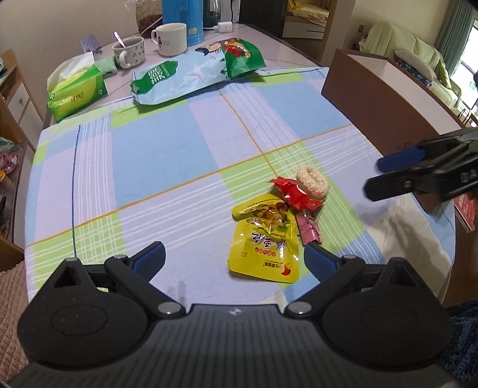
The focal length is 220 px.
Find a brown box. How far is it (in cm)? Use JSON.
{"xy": [382, 98], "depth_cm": 30.4}
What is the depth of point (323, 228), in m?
0.263
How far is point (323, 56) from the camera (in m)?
1.883
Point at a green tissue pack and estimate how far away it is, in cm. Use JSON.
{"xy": [74, 95], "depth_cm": 34.4}
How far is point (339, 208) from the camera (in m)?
0.282
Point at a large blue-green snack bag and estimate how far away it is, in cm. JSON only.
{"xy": [194, 74], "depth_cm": 38.3}
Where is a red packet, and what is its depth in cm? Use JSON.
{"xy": [294, 194], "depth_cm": 25.5}
